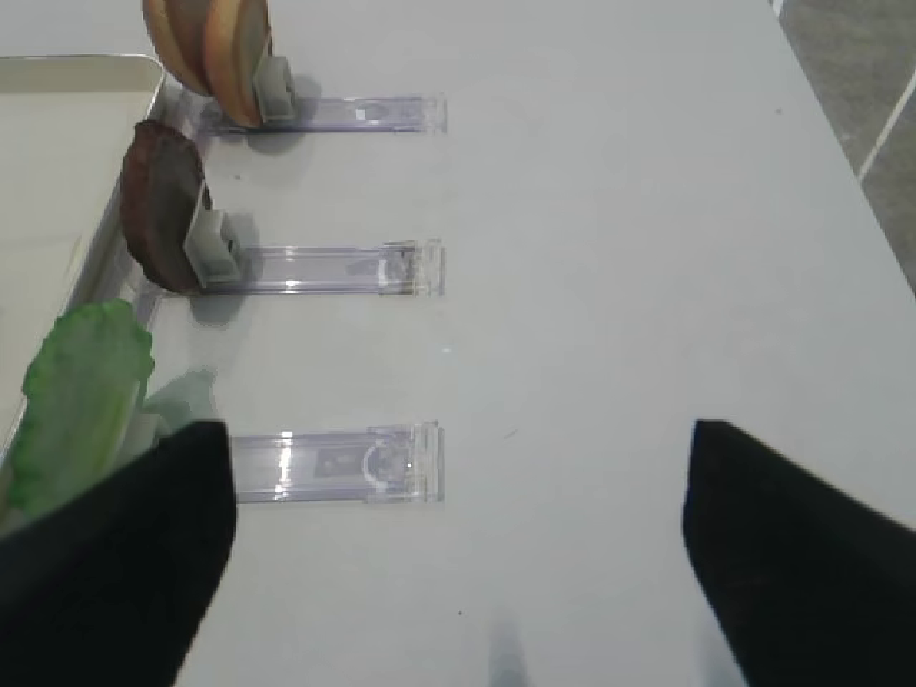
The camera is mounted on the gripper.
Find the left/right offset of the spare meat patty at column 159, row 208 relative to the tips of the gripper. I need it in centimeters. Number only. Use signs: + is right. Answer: -14.9
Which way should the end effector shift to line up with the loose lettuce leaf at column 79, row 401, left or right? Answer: left
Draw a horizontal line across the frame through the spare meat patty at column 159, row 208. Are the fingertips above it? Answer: nope
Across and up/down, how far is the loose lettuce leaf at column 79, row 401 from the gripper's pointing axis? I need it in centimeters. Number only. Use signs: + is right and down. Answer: [-14.8, 6.2]
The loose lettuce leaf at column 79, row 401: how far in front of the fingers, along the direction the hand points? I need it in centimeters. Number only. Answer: 14.0
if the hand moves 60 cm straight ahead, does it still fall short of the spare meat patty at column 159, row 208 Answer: nope
